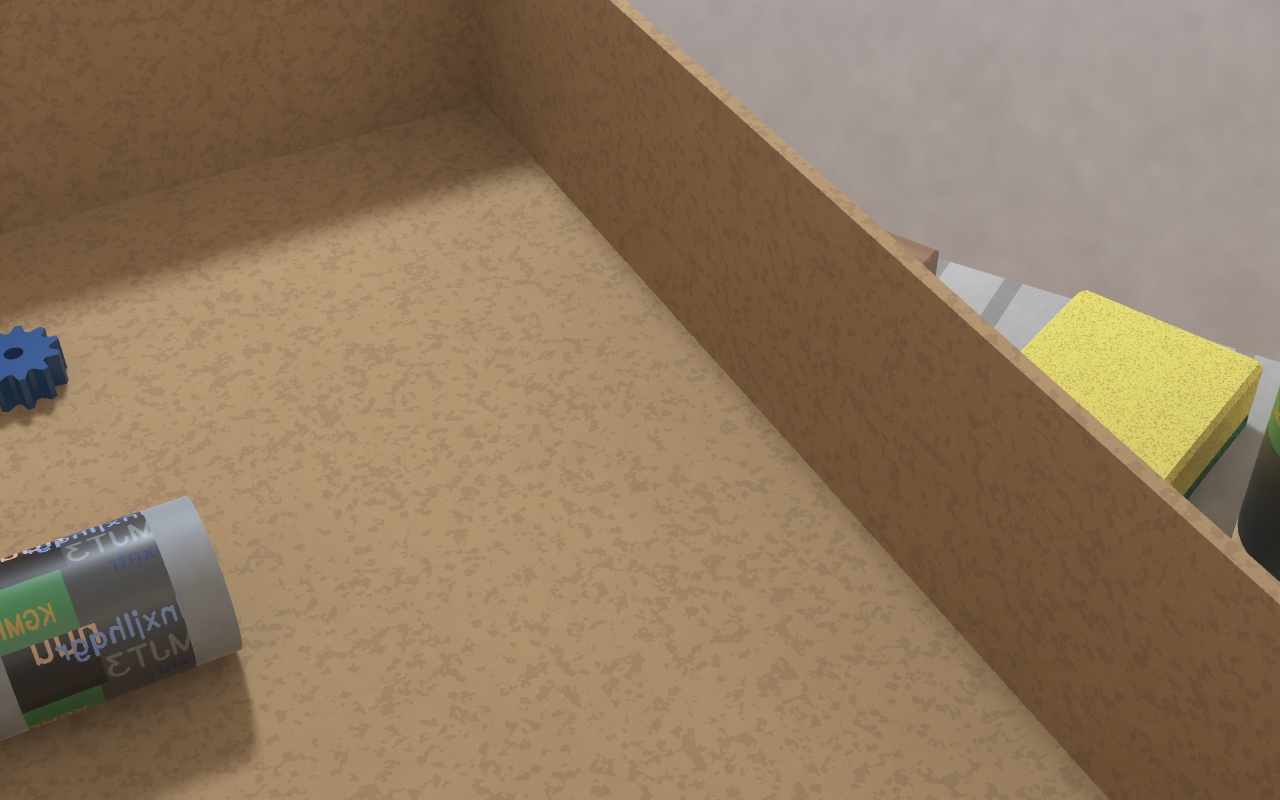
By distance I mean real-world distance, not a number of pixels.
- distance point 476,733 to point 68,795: 12.4 cm
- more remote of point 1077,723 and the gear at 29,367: the gear at 29,367
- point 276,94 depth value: 75.3 cm
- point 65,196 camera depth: 73.3 cm
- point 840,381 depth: 57.1 cm
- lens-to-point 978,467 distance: 50.8 cm
